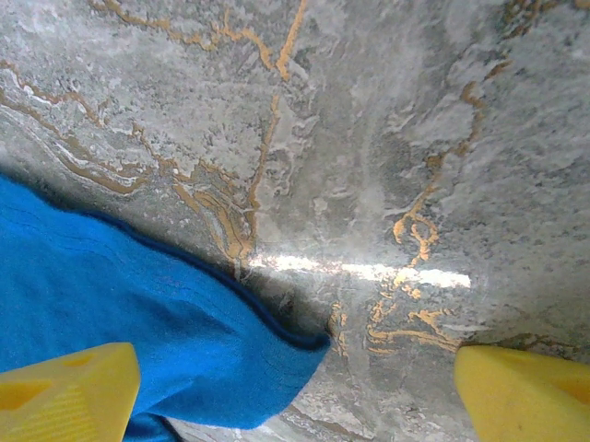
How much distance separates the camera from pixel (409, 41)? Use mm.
63 millimetres
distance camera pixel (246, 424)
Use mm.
134 millimetres
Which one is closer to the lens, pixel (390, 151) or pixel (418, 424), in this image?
pixel (390, 151)
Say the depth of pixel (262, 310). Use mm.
104 millimetres
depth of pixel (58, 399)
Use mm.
65 millimetres
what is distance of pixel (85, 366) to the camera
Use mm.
77 millimetres
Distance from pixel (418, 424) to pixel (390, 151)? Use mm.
87 millimetres
